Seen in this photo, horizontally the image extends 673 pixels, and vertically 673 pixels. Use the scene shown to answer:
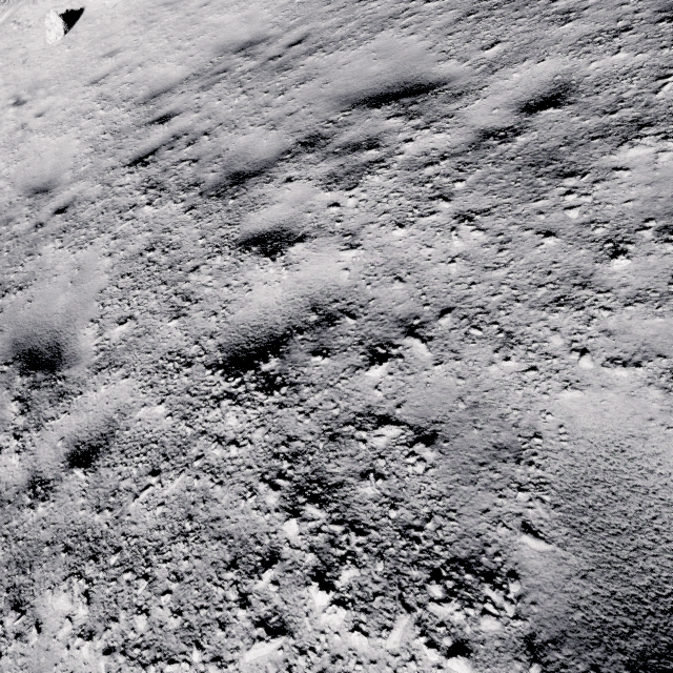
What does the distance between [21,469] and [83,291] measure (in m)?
1.73

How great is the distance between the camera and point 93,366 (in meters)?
2.77

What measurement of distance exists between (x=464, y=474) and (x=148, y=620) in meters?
1.65

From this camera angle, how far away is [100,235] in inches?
154

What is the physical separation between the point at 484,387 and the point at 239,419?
1.39m

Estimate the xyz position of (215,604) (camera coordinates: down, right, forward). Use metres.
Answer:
(1.23, -0.56, 1.54)

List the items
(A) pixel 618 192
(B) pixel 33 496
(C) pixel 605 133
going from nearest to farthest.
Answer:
1. (A) pixel 618 192
2. (C) pixel 605 133
3. (B) pixel 33 496

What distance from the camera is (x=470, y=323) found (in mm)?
1803

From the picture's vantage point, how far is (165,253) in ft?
10.6

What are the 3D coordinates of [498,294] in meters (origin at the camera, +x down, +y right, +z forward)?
(-0.23, 0.88, 1.83)

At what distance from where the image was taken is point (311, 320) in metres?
2.22

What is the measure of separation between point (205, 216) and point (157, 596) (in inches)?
118

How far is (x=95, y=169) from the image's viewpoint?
507cm

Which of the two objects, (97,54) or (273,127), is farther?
(97,54)

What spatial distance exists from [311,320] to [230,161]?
2.55 m

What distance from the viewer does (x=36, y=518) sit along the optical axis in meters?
2.20

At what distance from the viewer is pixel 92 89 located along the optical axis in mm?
6715

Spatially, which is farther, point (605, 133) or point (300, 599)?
point (605, 133)

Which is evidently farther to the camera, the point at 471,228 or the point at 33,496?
the point at 33,496

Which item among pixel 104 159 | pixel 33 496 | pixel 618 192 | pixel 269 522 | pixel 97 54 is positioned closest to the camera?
pixel 269 522

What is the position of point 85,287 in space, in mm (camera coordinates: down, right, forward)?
(-500, -2563, 3439)

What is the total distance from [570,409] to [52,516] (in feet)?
9.96

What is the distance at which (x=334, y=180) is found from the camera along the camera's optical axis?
2.89 meters
